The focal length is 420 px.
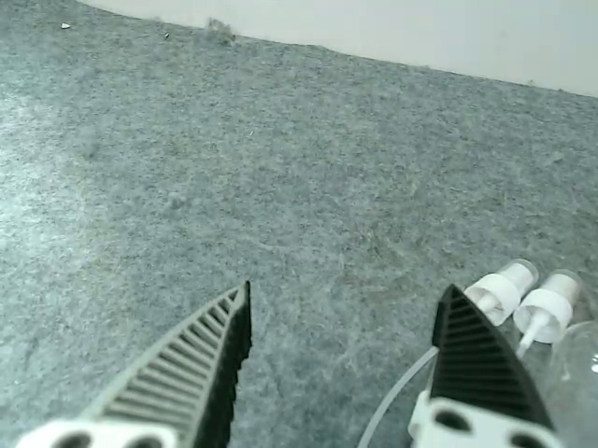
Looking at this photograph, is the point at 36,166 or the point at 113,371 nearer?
the point at 113,371

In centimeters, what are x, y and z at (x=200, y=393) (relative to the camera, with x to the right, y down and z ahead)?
(-1.9, 3.3, 8.3)

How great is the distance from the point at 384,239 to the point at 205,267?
95mm

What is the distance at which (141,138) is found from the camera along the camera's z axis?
26.7cm

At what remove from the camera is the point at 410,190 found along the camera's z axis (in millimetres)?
247

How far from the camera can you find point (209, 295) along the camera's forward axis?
0.201m

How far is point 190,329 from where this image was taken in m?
0.101

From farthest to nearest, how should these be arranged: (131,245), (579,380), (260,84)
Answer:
(260,84)
(131,245)
(579,380)

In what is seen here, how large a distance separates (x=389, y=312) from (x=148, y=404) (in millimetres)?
140

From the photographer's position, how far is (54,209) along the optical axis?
229 mm

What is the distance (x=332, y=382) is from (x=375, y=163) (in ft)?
0.449

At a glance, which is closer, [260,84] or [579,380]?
[579,380]

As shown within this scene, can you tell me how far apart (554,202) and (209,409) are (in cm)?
23.8

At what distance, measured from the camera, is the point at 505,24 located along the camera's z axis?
1.002 ft

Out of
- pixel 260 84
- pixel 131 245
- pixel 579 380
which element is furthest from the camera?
pixel 260 84

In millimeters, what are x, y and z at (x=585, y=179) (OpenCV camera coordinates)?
(174, -28, 256)

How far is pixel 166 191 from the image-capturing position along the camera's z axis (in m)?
0.241

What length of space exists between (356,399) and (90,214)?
0.544 feet

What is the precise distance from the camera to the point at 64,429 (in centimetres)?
7.0

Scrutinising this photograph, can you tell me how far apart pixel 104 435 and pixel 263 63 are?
301 mm

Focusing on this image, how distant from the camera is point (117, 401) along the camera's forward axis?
0.079m

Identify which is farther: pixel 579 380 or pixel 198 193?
pixel 198 193

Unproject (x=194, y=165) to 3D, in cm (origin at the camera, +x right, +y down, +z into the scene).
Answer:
(-6.2, -3.6, 25.4)
